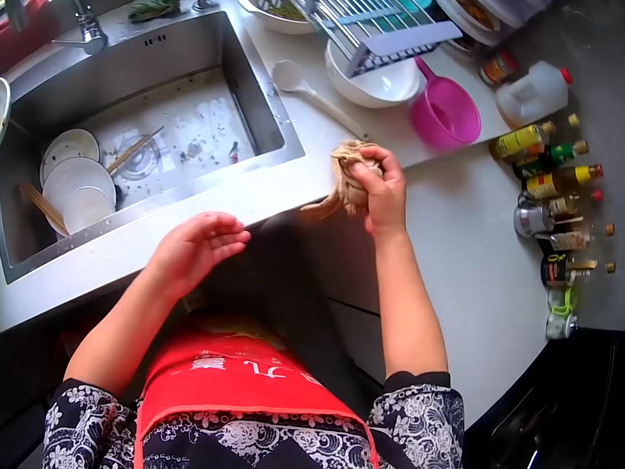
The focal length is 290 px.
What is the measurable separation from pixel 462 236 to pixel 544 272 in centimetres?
35.6

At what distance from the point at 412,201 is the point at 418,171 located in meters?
0.072

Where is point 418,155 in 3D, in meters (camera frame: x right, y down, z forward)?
(0.204, -0.150, 0.520)

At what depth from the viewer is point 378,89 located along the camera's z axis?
49.2cm

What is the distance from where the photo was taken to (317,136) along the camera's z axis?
1.544 ft

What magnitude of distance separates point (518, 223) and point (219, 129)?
81.0 cm

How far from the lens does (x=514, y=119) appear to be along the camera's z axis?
1.948 ft

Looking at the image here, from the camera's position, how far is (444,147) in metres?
0.486

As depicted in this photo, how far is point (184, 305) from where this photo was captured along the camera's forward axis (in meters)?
1.117

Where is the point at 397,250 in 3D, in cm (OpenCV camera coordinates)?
(11.0, 2.1, 37.0)

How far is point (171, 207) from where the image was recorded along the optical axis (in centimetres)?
40.3

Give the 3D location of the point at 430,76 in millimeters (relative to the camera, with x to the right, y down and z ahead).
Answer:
(229, -300, 471)

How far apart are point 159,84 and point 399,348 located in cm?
75.7

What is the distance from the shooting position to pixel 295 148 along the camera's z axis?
0.458 metres

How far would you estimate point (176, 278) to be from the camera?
30.9 centimetres

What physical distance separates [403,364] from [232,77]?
678 mm

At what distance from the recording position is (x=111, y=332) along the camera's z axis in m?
0.272

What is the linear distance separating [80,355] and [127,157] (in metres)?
0.472
